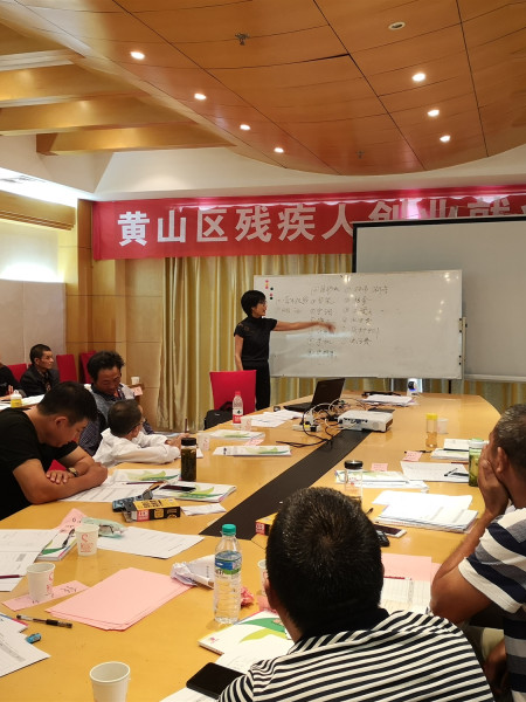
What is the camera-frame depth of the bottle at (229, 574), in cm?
173.9
